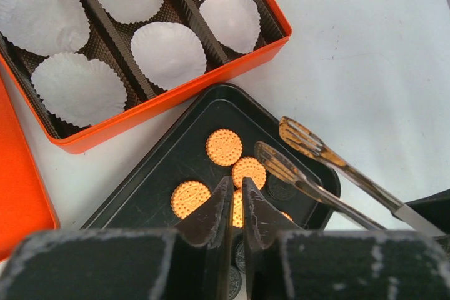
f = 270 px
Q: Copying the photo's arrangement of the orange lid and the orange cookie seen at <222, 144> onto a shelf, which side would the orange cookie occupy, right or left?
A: right
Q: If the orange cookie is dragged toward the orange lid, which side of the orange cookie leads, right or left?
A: left
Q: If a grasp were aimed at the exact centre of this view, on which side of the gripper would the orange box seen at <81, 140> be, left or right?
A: left
